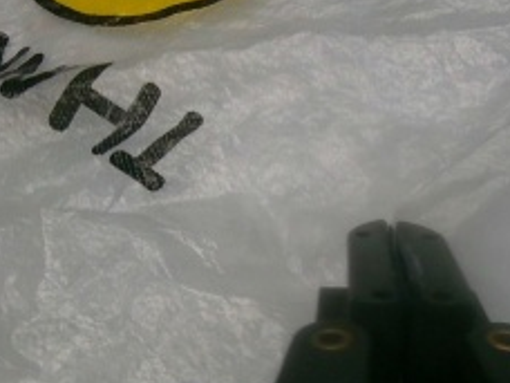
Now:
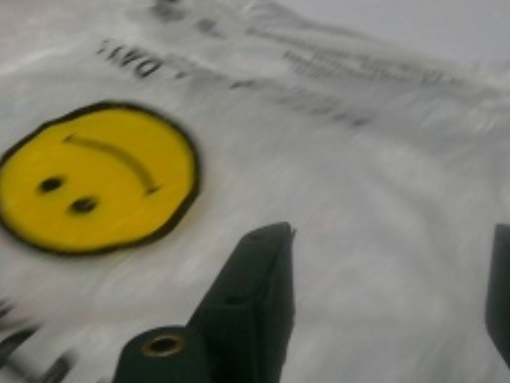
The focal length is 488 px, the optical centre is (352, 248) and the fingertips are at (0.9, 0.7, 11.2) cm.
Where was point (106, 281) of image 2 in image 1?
[170, 40]
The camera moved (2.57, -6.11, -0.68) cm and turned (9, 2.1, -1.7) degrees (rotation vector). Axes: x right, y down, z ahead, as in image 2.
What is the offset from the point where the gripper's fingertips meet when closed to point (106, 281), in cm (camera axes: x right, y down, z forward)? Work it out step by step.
In image 1: (170, 40)
Lens distortion: small
Corrected for the turn = (170, 40) rotated by (-9, -2.1, 1.7) degrees = (165, 118)
Disparity in y = 118 - 281 = -163 px
Pixels from centre = 118 - 248 = -130 px
Depth = (focal length × move down - pixels from centre × move ahead) / disparity = (488 × (-6.11) - (-130) × (-0.68)) / (-163) = (-2981.68 - 88.4) / (-163) = -3070.08 / (-163) = 18.8 cm
Right of the camera = (x - centre x) × depth / focal length = (106 - 352) × 18.8 / 488 = -9.5 cm
Down from the camera = (y - centre y) × depth / focal length = (281 - 248) × 18.8 / 488 = 1.3 cm
Offset = (right, down, depth) - fingertips = (-9.5, 1.3, 18.8) - (0.9, 0.7, 11.2) = (-10.4, 0.6, 7.6) cm
Between the fingers? no
